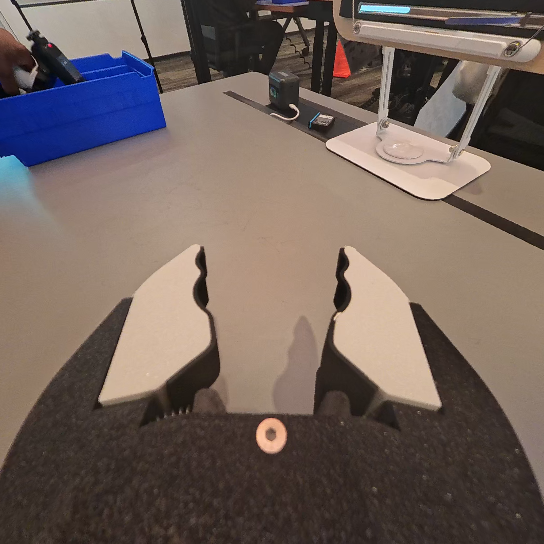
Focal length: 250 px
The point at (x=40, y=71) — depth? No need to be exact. ~0.43 m
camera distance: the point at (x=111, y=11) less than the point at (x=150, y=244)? No
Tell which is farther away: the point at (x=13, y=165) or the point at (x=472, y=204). The point at (x=13, y=165)
